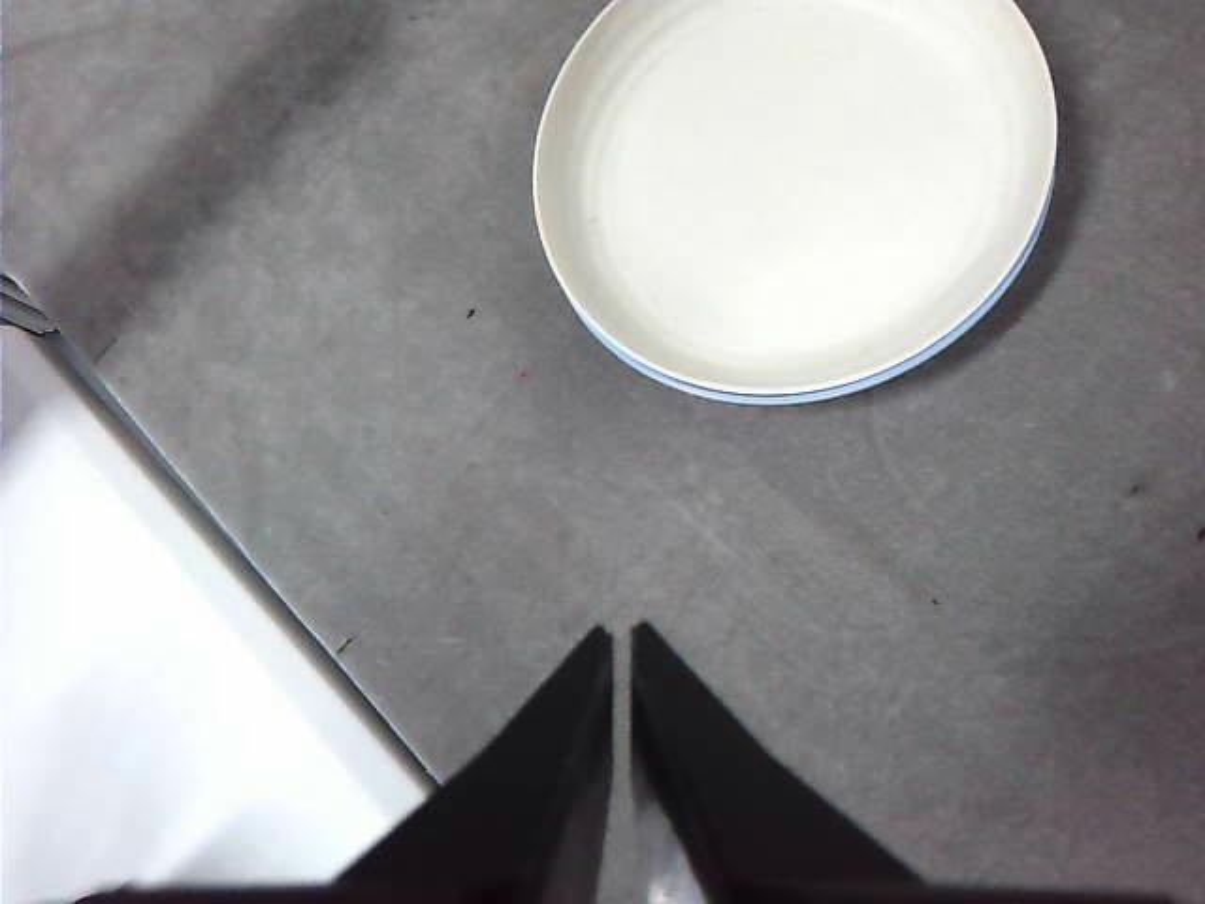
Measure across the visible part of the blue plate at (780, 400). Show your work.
Actual size ≈ 19.9 cm
Edges: (533, 202), (1051, 202)
Size in pixels = 1051 − 533 = 518 px
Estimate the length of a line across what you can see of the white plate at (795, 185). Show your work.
Actual size ≈ 19.9 cm
Edges: (533, 202), (1049, 202)
Size in pixels = 1049 − 533 = 516 px
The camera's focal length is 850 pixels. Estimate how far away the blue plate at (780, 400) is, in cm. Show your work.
Distance from the camera = focal length × actual size ÷ size in pixels = 850 × 19.9 ÷ 518 = 32.7 cm
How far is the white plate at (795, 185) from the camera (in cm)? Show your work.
Distance from the camera = focal length × actual size ÷ size in pixels = 850 × 19.9 ÷ 516 = 32.8 cm
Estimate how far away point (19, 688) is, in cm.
40.3
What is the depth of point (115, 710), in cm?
38.5
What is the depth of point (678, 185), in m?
0.37
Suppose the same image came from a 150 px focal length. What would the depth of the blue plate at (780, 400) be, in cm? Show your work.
Distance from the camera = focal length × actual size ÷ size in pixels = 150 × 19.9 ÷ 518 = 5.8 cm
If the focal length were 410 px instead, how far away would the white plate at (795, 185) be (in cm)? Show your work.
Distance from the camera = focal length × actual size ÷ size in pixels = 410 × 19.9 ÷ 516 = 15.8 cm
